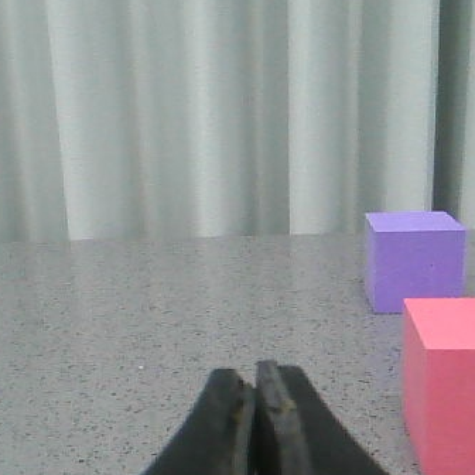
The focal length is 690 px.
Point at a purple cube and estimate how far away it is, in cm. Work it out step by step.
Location: (413, 248)
Opposite edges: (366, 262), (462, 262)
Size in pixels = 462 - 366 = 96 px
Real size ≈ 6.5 cm
Depth = focal length × real size / size in pixels = 690 × 6.5 / 96 = 46.7 cm
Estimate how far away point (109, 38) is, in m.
0.69
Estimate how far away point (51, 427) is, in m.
0.35
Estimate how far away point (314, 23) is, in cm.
66.2
